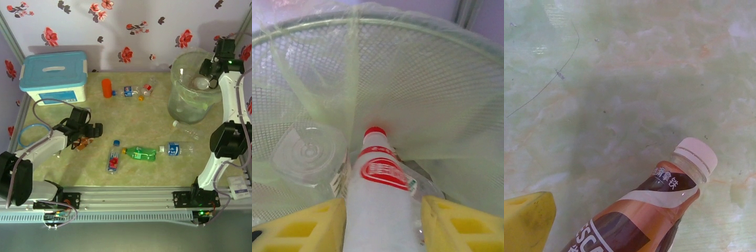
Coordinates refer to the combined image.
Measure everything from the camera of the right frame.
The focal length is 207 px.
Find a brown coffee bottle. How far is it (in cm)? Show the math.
Position in the image: (643, 210)
Opposite edges: (629, 192), (672, 242)
Apparent size = √((672 − 629)² + (242 − 192)²) = 66 px
Real size ≈ 4.1 cm
Depth = focal length × real size ÷ apparent size = 207 × 4.1 ÷ 66 = 12.9 cm
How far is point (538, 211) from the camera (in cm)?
7.9
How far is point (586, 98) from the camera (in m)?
0.175
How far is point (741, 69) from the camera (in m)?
0.196
